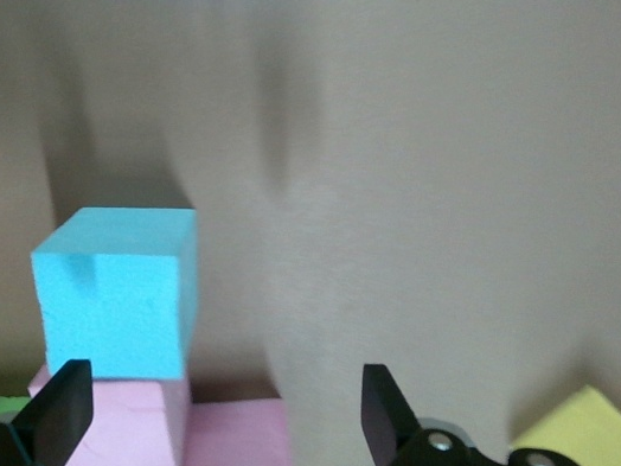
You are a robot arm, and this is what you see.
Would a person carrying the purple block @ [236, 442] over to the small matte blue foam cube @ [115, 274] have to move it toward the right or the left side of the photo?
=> left
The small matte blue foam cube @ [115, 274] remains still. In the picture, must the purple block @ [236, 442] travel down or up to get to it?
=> up
